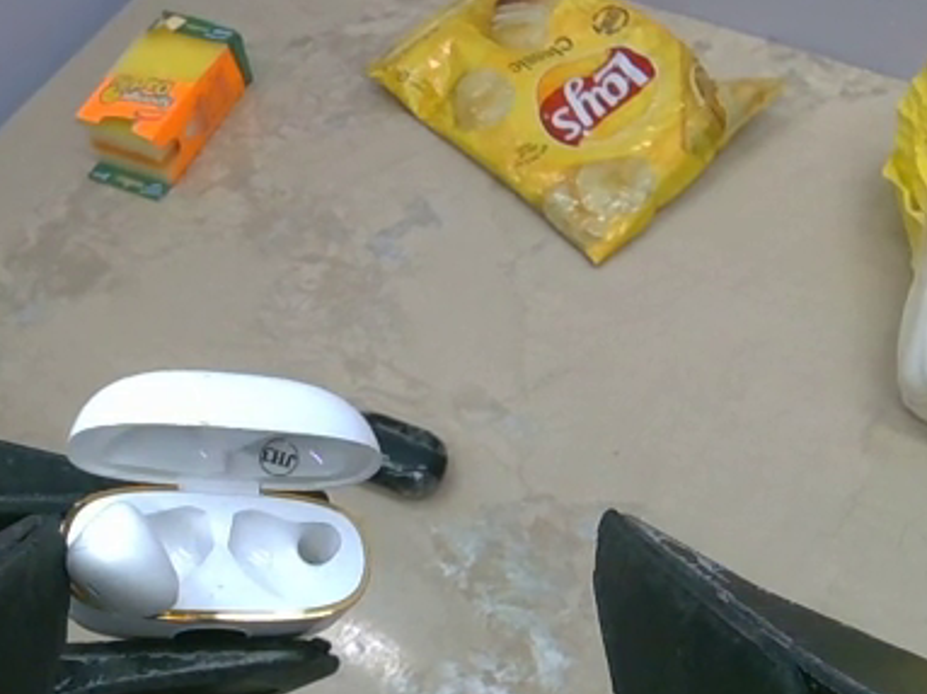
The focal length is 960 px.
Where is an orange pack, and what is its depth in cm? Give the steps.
Position in the image: (165, 88)
Edges: (100, 183), (220, 25)
Size in pixels = sqrt((220 - 100)**2 + (183 - 25)**2) = 198 px
Real size ~ 14.5 cm
Distance from the camera = focal length * real size / size in pixels = 960 * 14.5 / 198 = 70.3 cm
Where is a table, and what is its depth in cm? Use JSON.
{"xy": [710, 431], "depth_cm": 53.2}
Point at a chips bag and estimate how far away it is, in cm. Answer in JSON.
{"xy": [577, 81], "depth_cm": 64.0}
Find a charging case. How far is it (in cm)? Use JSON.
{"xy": [206, 552], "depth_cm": 16.1}
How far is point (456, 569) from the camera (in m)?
0.519
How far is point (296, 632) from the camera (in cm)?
16.9
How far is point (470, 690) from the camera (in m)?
0.487
